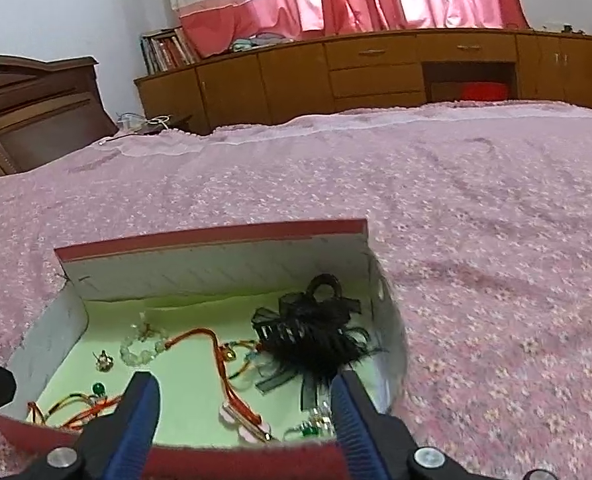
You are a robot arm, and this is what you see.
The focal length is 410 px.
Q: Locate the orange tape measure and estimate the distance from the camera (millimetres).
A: I can't spot any orange tape measure.
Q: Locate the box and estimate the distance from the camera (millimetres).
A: [242, 463], 180 mm
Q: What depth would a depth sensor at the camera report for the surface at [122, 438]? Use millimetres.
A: 78 mm
